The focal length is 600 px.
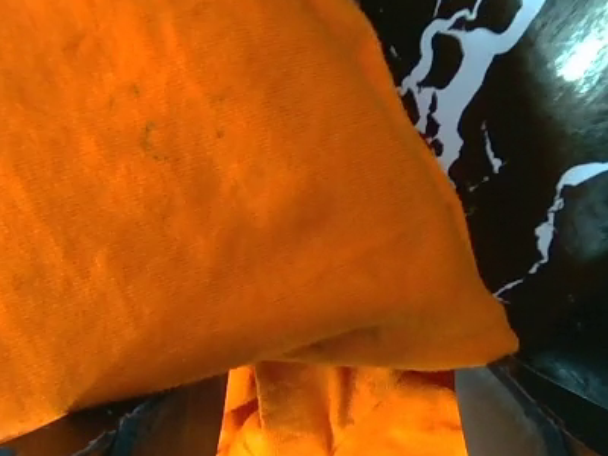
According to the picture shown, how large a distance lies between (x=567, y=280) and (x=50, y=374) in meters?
0.107

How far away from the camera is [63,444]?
0.259ft

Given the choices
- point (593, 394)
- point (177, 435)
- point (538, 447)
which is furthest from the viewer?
point (593, 394)

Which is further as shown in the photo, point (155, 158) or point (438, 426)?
point (438, 426)

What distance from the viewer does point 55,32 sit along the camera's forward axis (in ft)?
0.373

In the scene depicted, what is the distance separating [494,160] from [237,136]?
0.205ft

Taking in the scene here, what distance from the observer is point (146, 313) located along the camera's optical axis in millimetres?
105

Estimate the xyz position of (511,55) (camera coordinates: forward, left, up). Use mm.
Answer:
(126, -44, 37)

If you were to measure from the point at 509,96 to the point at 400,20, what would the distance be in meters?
0.034

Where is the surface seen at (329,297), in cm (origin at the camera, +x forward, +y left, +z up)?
(10.7, -0.5, -1.2)

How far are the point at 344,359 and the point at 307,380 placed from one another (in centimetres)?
4.2

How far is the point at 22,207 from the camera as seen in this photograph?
4.45 inches

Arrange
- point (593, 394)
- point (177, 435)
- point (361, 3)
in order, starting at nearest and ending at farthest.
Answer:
point (177, 435) → point (593, 394) → point (361, 3)

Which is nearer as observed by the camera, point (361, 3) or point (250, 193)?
point (250, 193)

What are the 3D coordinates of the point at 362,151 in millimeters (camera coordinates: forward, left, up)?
(107, -11, 14)

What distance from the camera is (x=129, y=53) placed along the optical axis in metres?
0.110

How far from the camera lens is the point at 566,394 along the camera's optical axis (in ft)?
0.312

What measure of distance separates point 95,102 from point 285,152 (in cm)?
3.6

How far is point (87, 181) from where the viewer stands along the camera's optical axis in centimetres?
11.1

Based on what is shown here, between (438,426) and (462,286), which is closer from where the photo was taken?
(462,286)

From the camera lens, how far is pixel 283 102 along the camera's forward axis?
0.347 ft

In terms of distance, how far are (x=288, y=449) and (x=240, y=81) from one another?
0.105 m

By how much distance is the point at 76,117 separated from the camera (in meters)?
0.112
